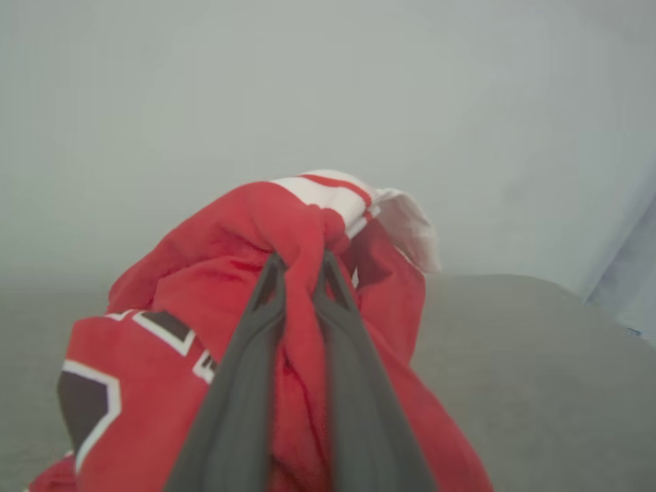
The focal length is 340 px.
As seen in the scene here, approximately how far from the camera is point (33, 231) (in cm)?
46.3

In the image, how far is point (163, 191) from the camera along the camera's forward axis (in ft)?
1.612

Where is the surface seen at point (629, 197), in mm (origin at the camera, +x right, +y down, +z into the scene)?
(722, -117, 798)

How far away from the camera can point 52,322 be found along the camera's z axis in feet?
1.053

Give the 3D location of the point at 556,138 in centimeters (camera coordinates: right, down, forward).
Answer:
(45.2, -21.3, 65.9)

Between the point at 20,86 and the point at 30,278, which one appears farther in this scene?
the point at 30,278

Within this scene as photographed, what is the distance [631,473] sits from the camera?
11.48 inches

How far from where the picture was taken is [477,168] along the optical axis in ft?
2.093

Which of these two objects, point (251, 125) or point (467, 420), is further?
point (251, 125)

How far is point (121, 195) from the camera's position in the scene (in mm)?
477

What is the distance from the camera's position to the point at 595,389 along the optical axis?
0.385 metres

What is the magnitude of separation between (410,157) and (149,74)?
0.419 metres

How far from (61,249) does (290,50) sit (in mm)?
453

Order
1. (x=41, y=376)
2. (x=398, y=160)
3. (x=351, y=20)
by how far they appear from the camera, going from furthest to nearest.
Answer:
(x=398, y=160) > (x=351, y=20) > (x=41, y=376)

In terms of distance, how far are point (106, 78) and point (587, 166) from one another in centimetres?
89.8

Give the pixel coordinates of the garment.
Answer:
(221, 273)

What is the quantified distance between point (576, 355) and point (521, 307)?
107 mm

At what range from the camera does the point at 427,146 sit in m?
0.586
